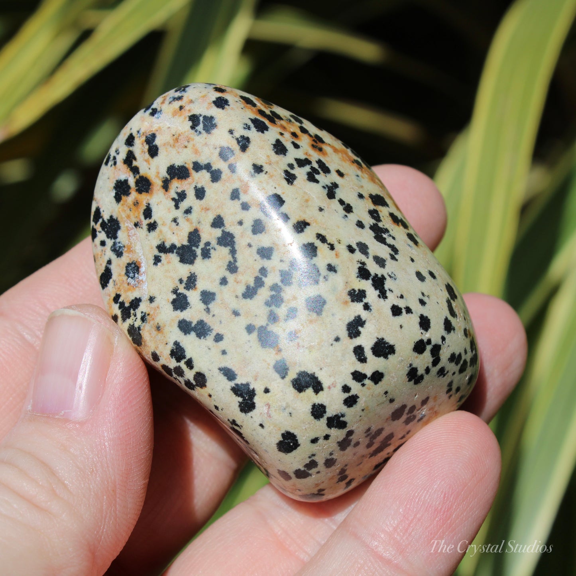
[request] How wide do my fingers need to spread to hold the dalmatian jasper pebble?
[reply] 40 millimetres
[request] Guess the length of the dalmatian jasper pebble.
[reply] 59 millimetres
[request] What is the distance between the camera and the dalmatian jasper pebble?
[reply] 117 millimetres
